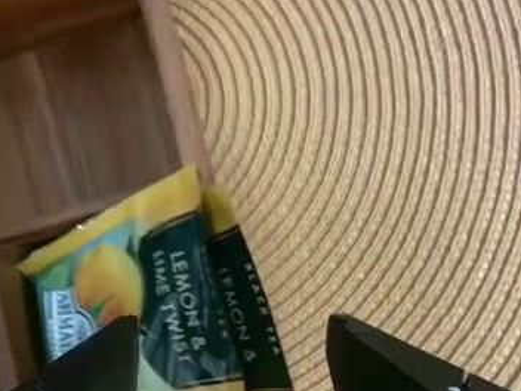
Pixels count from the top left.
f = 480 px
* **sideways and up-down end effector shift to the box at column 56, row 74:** Left 68 millimeters and up 59 millimeters
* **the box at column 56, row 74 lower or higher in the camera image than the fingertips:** Higher
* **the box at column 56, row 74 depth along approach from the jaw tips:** 112 millimeters
